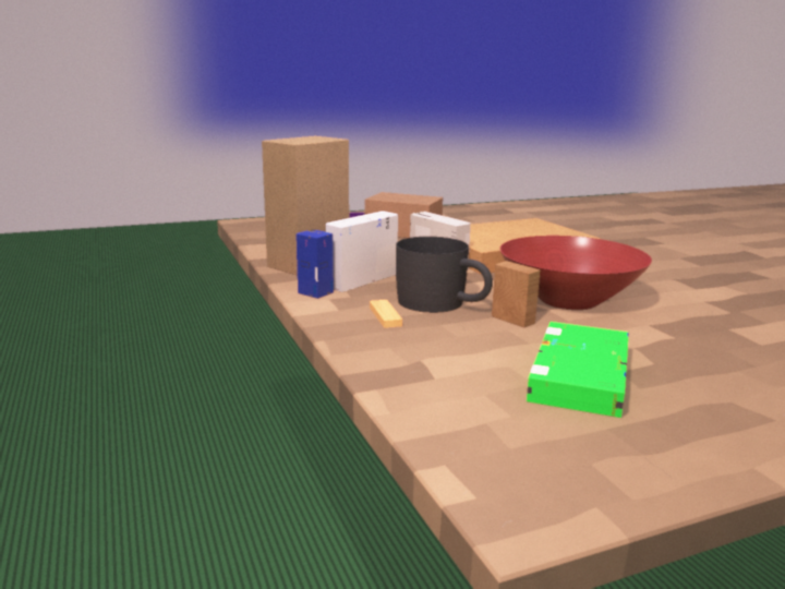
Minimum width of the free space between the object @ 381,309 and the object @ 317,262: 2.7 inches
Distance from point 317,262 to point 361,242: 2.9 inches
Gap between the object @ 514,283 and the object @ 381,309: 4.3 inches
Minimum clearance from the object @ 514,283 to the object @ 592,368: 1.8 inches
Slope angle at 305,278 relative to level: 90 degrees
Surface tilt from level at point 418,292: 86 degrees
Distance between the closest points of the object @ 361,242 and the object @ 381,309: 2.6 inches
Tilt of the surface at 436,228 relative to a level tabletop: 90 degrees
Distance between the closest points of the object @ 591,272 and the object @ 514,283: 0.4 inches
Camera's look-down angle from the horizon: 18 degrees
